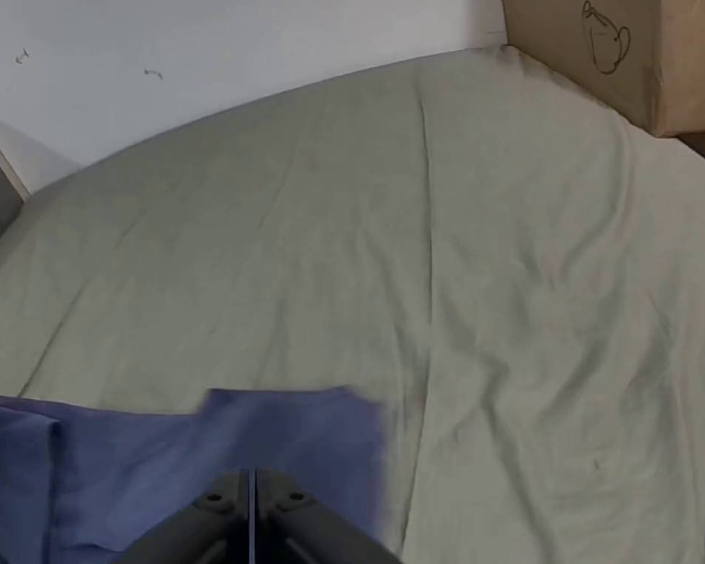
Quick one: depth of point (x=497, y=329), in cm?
35.7
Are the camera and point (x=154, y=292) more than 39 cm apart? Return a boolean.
True
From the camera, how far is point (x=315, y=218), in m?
0.532
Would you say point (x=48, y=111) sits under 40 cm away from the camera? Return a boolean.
False
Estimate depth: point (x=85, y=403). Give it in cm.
37.3
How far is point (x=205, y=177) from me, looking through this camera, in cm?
71.6
